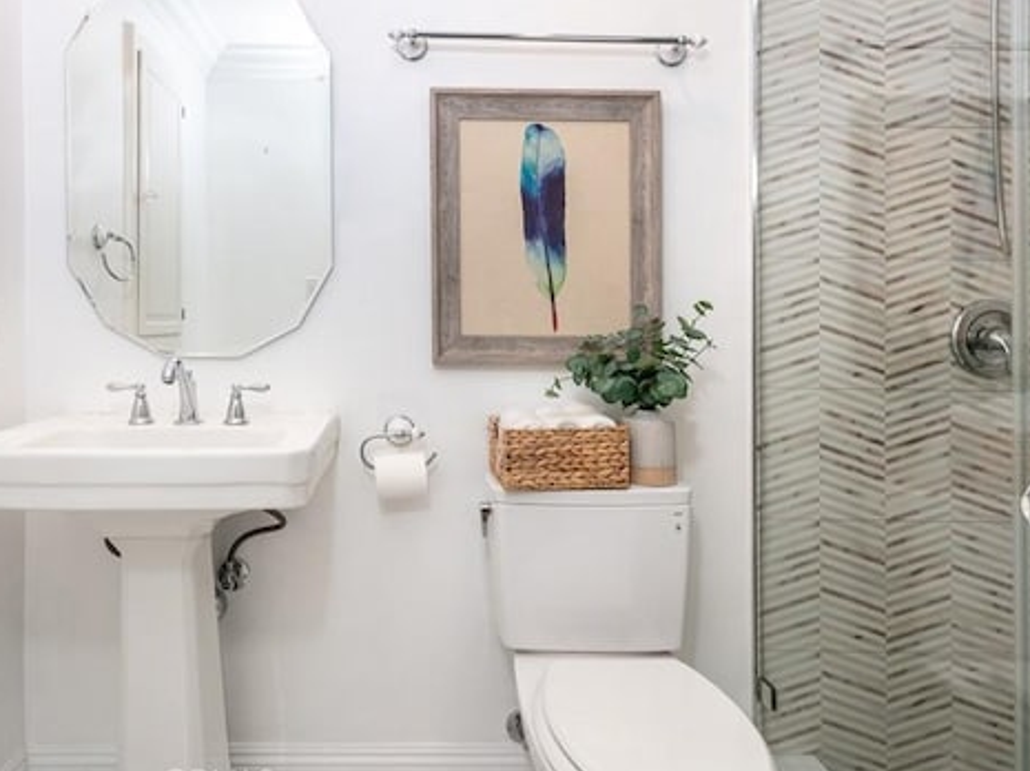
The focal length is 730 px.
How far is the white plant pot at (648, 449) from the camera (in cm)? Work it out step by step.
Edge pixels: (648, 411), (655, 487)
Actual size ≈ 15.0 cm
Apparent size = sqrt((655 - 648)^2 + (487 - 411)^2) = 76 px
Distance from the camera = focal length * actual size / apparent size = 730 * 15.0 / 76 = 144.1 cm
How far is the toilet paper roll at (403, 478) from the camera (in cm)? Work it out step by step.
Edge pixels: (372, 471), (429, 471)
Actual size ≈ 11.2 cm
Apparent size = 429 - 372 = 57 px
Distance from the camera = focal length * actual size / apparent size = 730 * 11.2 / 57 = 143.4 cm
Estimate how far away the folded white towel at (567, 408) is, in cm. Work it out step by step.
Edge pixels: (537, 412), (604, 414)
Actual size ≈ 13.4 cm
Apparent size = sqrt((604 - 537)^2 + (414 - 412)^2) = 67 px
Distance from the camera = focal length * actual size / apparent size = 730 * 13.4 / 67 = 146.0 cm
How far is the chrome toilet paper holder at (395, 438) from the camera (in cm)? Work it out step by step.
Edge pixels: (358, 452), (437, 452)
Actual size ≈ 16.7 cm
Apparent size = 437 - 358 = 79 px
Distance from the camera = focal length * actual size / apparent size = 730 * 16.7 / 79 = 154.3 cm
